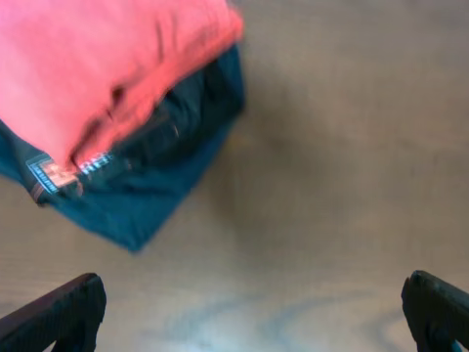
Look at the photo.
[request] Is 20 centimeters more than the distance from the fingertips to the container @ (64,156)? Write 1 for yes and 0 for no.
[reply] I can't tell, because I don't see any container.
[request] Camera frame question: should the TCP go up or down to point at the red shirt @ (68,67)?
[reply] Up.
